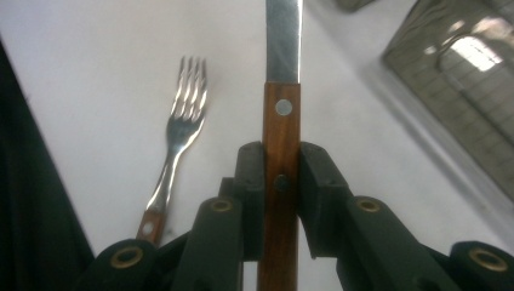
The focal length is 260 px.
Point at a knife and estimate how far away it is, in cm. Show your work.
Location: (281, 91)
Edge pixels: (263, 144), (300, 146)
Size in the image = sqrt((300 - 263)**2 + (146 - 144)**2) = 37 px
Real size ~ 1.2 cm
Depth = focal length * real size / size in the image = 260 * 1.2 / 37 = 8.4 cm
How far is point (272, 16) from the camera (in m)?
0.090
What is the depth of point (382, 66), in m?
0.201
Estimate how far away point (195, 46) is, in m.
0.208
